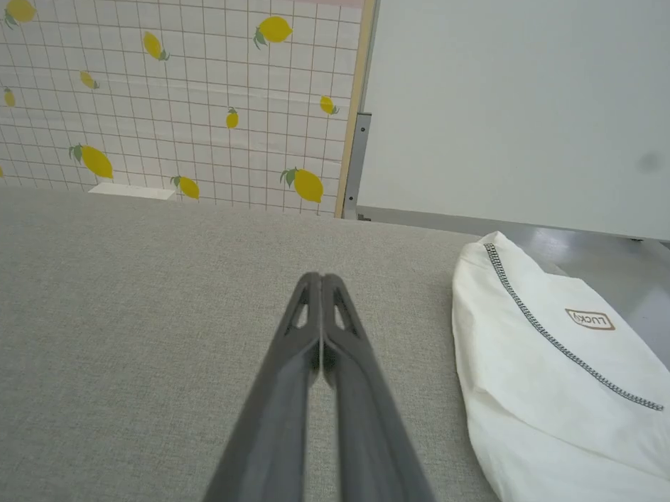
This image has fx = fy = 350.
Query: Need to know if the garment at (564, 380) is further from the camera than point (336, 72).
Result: no
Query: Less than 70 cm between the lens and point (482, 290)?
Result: yes
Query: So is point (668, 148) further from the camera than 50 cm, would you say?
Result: yes
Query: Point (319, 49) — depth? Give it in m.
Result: 0.779 m.
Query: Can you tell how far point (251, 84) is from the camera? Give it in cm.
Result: Around 81.6 cm.
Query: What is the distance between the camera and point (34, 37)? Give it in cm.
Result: Around 75.1 cm.
